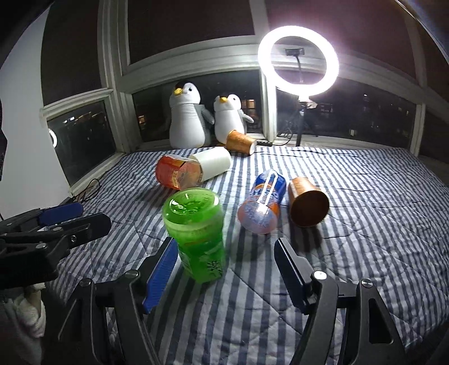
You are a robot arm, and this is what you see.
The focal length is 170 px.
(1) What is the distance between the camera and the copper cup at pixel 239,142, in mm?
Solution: ~541 mm
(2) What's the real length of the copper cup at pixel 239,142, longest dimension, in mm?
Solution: ~99 mm
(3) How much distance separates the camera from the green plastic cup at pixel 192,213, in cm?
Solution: ~16.6 cm
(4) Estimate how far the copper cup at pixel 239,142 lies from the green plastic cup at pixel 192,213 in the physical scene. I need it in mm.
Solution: ~426 mm
